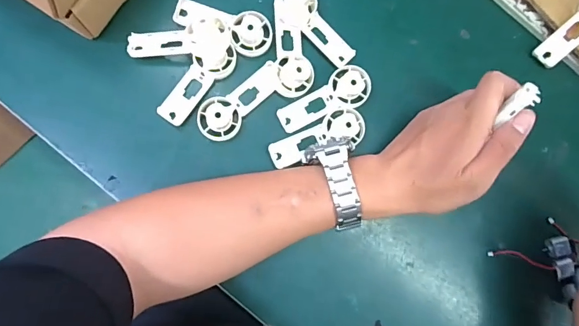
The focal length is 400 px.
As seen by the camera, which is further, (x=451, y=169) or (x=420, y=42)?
(x=420, y=42)

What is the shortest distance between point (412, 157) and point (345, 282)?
13.6 cm

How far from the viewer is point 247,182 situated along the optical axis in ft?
1.111

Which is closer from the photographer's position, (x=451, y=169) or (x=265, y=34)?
(x=451, y=169)

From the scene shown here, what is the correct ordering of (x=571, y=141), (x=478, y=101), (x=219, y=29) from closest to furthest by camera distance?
(x=478, y=101)
(x=219, y=29)
(x=571, y=141)

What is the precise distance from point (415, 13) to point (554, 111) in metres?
0.172

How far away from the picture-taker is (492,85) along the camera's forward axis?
0.316m

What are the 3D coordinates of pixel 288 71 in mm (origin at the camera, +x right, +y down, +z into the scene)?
(-1, -86, 376)

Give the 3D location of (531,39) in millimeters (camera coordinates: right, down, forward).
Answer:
(250, -127, 412)

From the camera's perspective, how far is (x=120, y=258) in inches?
11.26

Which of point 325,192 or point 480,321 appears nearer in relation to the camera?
point 325,192

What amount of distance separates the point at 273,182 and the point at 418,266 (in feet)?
0.566

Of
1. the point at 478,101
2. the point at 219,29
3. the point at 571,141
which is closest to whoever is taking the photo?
the point at 478,101

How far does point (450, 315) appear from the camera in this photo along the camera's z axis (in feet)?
1.276

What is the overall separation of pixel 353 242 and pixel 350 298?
0.053m

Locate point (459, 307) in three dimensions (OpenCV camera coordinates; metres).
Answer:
(0.167, 0.141, 0.391)

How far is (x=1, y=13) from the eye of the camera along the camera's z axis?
13.91 inches

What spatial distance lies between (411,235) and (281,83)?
19.4 cm

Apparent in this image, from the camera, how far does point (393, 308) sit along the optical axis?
0.385 metres

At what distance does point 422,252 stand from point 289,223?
0.151m

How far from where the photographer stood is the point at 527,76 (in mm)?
409

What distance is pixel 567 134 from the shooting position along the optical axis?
0.409 metres

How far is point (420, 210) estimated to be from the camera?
1.100 feet
